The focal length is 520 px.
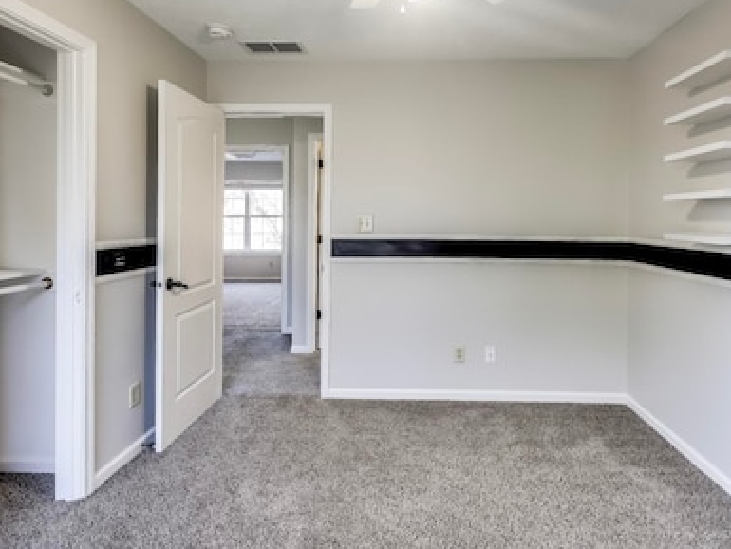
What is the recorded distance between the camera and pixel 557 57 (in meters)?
3.27

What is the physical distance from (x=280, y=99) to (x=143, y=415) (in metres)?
2.10

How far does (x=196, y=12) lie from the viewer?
8.97 feet

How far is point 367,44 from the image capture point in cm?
312

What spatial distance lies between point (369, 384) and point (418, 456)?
92 cm

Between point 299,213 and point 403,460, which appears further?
point 299,213

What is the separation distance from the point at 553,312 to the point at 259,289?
6610 millimetres

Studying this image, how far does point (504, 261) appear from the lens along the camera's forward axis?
11.2 feet

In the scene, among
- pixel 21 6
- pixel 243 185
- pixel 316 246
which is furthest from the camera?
pixel 243 185

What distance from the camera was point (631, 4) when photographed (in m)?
2.44

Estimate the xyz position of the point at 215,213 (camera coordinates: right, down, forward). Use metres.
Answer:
(-0.94, -0.39, 3.40)

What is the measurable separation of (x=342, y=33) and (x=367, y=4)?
0.98 metres

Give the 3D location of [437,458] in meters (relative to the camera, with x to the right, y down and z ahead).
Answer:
(0.38, 0.94, 2.69)

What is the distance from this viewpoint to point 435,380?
3.54 m

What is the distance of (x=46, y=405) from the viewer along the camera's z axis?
2626mm

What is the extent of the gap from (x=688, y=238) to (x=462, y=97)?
1.71m

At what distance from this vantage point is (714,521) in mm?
2064

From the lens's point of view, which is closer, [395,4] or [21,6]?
[21,6]

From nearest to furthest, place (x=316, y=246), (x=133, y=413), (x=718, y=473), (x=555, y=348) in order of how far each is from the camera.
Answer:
(x=718, y=473) → (x=133, y=413) → (x=555, y=348) → (x=316, y=246)

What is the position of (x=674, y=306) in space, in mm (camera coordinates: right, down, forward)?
(1695, 173, 2754)

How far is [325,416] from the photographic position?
3.28m

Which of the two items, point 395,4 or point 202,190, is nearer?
point 395,4

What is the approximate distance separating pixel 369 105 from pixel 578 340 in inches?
82.8
